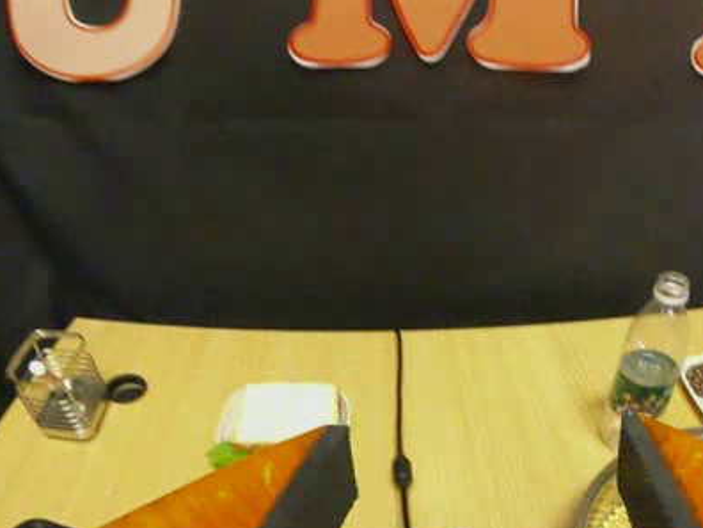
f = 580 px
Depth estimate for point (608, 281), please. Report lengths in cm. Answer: 73.0 cm
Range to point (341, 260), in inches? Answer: 29.3 in
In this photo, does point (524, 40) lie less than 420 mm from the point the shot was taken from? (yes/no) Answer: no
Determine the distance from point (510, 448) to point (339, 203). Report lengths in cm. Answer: 37.8 cm
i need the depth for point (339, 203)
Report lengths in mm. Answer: 703 mm
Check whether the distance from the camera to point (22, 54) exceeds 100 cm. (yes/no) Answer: no
